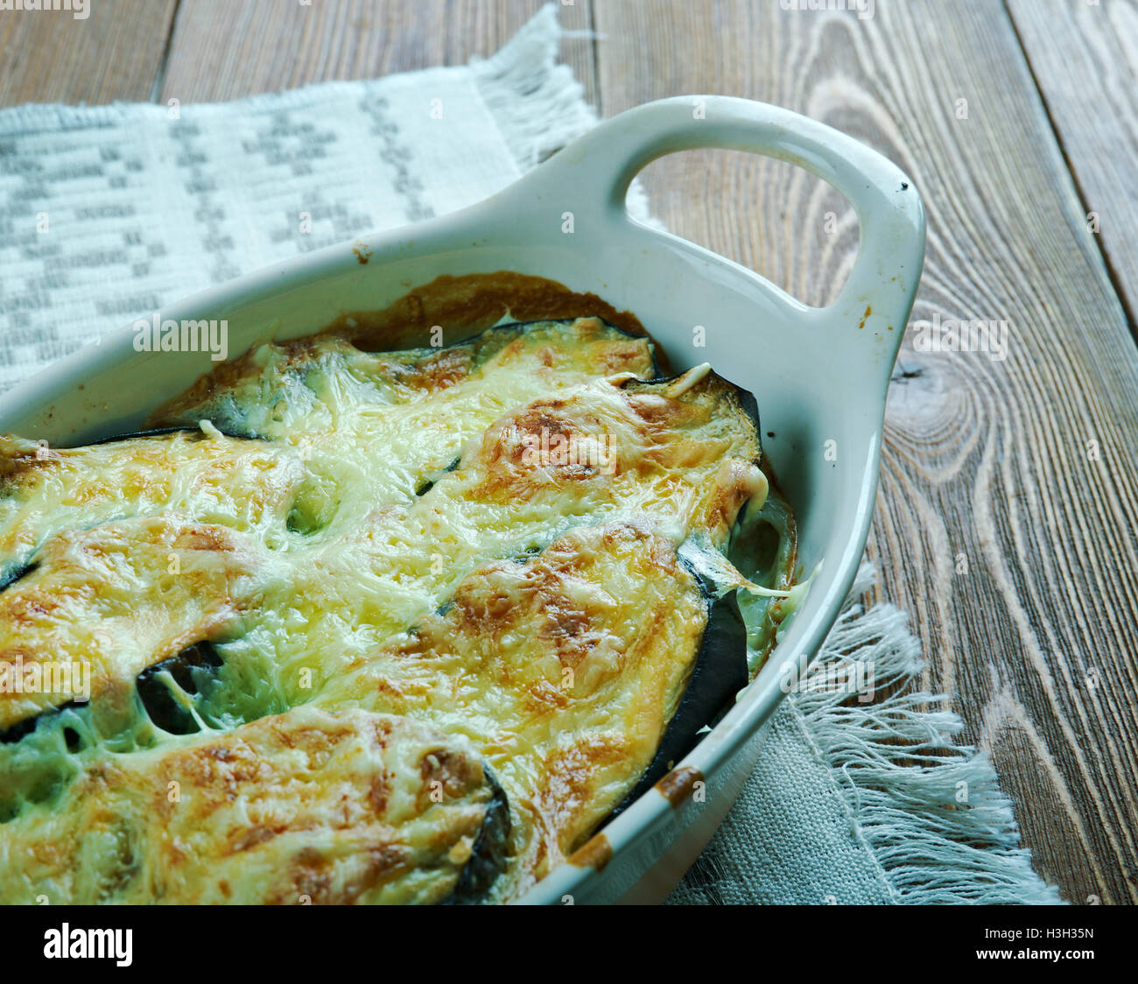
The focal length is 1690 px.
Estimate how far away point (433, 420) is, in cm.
40.3
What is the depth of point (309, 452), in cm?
39.4
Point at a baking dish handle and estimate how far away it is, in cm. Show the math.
Location: (789, 144)
Opposite edges: (601, 123), (922, 259)
Size in pixels = sqrt((922 - 601)^2 + (259 - 123)^2) = 349 px
Real size: about 8.5 cm
Depth = focal length * real size / size in pixels = 1690 * 8.5 / 349 = 41.2 cm
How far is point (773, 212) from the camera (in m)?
0.563
